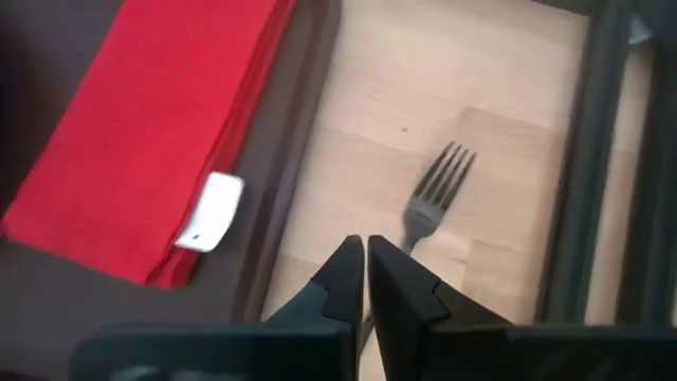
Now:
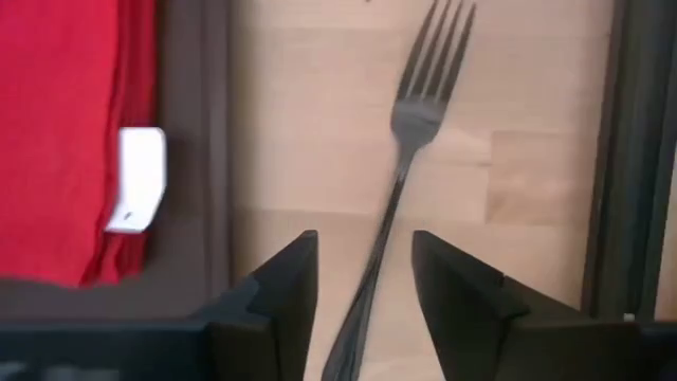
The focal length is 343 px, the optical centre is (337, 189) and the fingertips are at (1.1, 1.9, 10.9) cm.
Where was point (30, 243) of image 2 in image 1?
[105, 240]
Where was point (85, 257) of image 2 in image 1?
[152, 261]
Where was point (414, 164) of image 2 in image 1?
[415, 249]
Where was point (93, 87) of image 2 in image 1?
[199, 135]
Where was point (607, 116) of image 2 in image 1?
[550, 244]
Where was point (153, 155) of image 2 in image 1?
[231, 195]
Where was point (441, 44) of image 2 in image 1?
[448, 172]
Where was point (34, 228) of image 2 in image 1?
[113, 228]
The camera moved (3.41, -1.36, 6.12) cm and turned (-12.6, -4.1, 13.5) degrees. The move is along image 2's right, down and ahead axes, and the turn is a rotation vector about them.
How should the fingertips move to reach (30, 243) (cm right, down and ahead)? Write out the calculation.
Match in image 1: (105, 240)
Lens distortion: small
With the camera's turn undone = (105, 240) rotated by (12.6, 4.1, -13.5) degrees = (152, 211)
Parallax in x = 152 - 30 = 122 px
Pixels from centre = 152 - 337 = -185 px
Depth = (focal length * move right - pixels from centre * move ahead) / parallax = (343 * 3.41 - (-185) * 6.12) / 122 = (1169.63 - (-1132.2)) / 122 = 2301.83 / 122 = 18.9 cm
Right of the camera ~ -17.1 cm
Down from the camera ~ 3.0 cm
From the fingertips = (right, down, depth) - fingertips = (-17.1, 3.0, 18.9) - (1.1, 1.9, 10.9) = (-18.2, 1.1, 8.0) cm
Between the fingers? no
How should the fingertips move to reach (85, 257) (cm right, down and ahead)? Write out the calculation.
Match in image 1: (152, 261)
Lens distortion: small
With the camera's turn undone = (152, 261) rotated by (12.6, 4.1, -13.5) degrees = (200, 220)
Parallax in x = 200 - 85 = 115 px
Pixels from centre = 200 - 337 = -137 px
Depth = (focal length * move right - pixels from centre * move ahead) / parallax = (343 * 3.41 - (-137) * 6.12) / 115 = (1169.63 - (-838.44)) / 115 = 2008.07 / 115 = 17.5 cm
Right of the camera = (x - centre x) * depth / focal length = (85 - 337) * 17.5 / 343 = -12.9 cm
Down from the camera = (y - centre y) * depth / focal length = (257 - 189) * 17.5 / 343 = 3.5 cm
From the fingertips = (right, down, depth) - fingertips = (-12.9, 3.5, 17.5) - (1.1, 1.9, 10.9) = (-14.0, 1.6, 6.6) cm
Between the fingers? no
